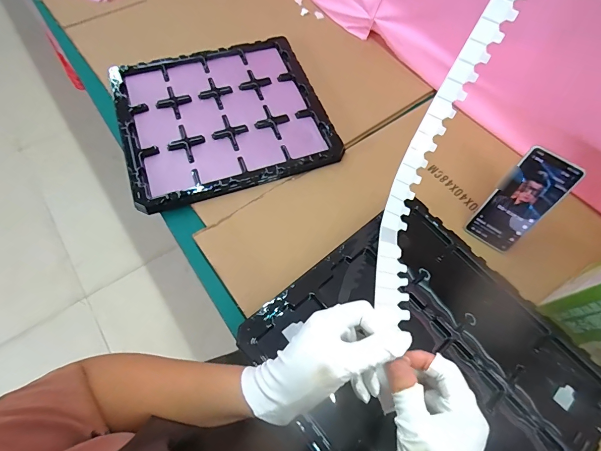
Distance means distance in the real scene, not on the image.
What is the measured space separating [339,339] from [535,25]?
610 mm

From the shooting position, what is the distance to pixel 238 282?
0.539 m

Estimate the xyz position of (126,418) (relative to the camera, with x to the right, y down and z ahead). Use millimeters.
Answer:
(-160, 178, 312)

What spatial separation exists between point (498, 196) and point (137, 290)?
1.188 m

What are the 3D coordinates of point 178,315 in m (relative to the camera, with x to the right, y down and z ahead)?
(-0.467, 0.344, 1.296)

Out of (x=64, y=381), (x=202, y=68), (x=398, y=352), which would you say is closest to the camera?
(x=398, y=352)

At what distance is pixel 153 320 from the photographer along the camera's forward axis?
4.095 feet

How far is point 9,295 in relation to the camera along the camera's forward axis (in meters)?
1.411

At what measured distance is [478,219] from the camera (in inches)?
22.53

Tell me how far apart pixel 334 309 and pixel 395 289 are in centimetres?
6.1

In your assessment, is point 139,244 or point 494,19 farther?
point 139,244

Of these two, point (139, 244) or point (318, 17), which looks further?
point (139, 244)

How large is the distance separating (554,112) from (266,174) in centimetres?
53.2

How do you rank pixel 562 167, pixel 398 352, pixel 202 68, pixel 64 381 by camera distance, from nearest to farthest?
1. pixel 398 352
2. pixel 64 381
3. pixel 562 167
4. pixel 202 68

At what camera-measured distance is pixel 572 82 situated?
0.587 metres

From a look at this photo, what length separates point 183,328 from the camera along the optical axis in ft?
4.223

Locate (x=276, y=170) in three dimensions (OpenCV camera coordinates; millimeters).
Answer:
(-43, -97, 605)

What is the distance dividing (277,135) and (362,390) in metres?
0.481

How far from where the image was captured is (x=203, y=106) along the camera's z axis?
26.21 inches

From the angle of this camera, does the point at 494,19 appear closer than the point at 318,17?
Yes

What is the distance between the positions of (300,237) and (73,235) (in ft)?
3.996

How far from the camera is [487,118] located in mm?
653

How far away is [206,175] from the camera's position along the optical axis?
59.8 centimetres
